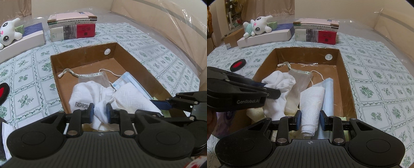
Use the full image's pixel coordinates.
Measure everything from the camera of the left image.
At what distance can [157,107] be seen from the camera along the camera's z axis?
15.7cm

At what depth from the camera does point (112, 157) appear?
40 millimetres

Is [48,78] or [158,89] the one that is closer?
[158,89]

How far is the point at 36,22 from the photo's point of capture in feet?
1.945

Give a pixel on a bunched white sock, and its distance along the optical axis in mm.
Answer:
[84, 94], 153 mm

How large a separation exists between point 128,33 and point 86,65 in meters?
0.483

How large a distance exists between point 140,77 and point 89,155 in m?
0.254

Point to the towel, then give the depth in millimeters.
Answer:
(129, 95), 177 millimeters

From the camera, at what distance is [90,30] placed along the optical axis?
430 millimetres

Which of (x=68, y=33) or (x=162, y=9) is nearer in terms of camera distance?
(x=68, y=33)

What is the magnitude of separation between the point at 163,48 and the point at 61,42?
26.07 inches

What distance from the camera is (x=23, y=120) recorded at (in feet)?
0.523

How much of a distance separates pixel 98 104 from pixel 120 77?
142 mm

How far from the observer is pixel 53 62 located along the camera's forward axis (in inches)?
9.11

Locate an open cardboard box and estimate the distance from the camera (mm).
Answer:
(84, 51), 265 mm

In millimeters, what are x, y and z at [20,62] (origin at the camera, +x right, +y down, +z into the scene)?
(-314, -77, 274)

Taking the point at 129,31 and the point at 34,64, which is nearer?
the point at 34,64

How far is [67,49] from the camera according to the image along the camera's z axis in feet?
1.141

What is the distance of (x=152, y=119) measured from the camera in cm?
7.7

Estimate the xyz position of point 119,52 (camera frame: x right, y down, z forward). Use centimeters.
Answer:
(6.1, -9.8, 30.6)
